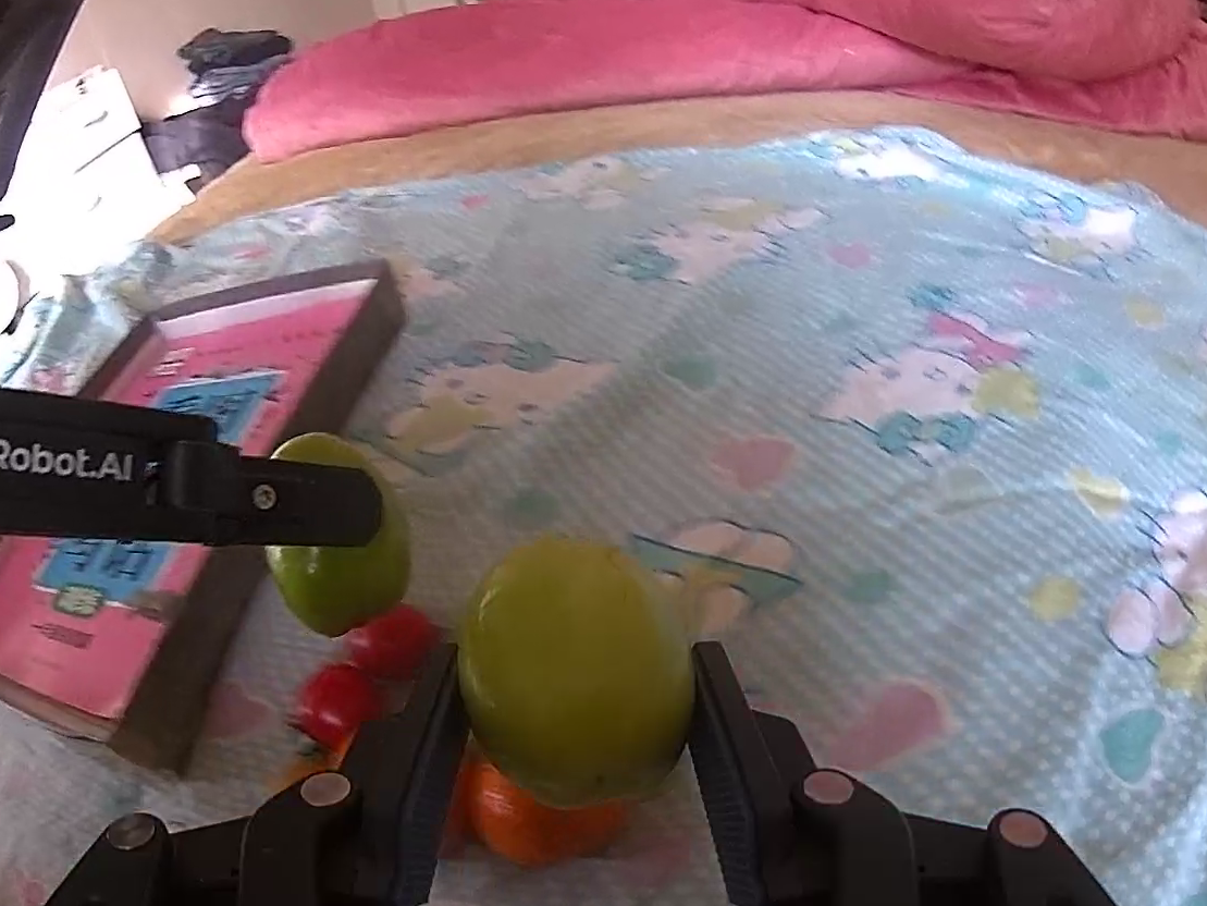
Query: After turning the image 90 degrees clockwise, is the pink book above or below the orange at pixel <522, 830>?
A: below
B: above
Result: B
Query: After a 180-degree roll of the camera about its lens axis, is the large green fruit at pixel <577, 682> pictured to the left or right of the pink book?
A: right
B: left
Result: B
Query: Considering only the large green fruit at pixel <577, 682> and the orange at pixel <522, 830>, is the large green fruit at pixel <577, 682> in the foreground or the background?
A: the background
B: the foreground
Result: B
